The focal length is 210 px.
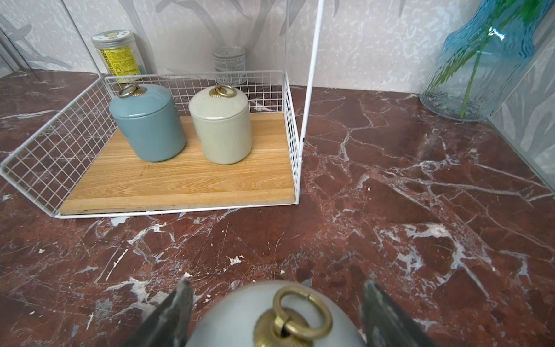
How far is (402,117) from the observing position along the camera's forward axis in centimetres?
41.3

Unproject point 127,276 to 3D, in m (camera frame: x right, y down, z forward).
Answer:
(-0.155, 0.100, 0.221)

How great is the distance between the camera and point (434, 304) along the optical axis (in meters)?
0.21

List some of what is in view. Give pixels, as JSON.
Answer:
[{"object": "off-white canister", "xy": [242, 319]}]

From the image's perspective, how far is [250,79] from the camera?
20.23 inches

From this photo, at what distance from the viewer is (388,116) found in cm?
41.3

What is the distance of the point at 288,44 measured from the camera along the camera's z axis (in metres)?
0.48

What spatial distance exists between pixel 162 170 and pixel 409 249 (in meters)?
0.33

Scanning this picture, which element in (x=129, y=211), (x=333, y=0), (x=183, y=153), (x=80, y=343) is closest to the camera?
(x=80, y=343)

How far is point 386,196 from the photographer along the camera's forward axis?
0.29 m

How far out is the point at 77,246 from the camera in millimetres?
241

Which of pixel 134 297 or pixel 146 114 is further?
pixel 146 114

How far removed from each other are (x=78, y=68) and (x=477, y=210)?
3.008 feet

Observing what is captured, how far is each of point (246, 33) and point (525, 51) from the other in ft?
1.61

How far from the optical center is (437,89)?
414mm

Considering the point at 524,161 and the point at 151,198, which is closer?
the point at 151,198

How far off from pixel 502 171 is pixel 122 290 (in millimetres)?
515

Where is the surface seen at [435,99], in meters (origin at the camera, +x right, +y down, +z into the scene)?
(0.311, -0.136, 0.419)
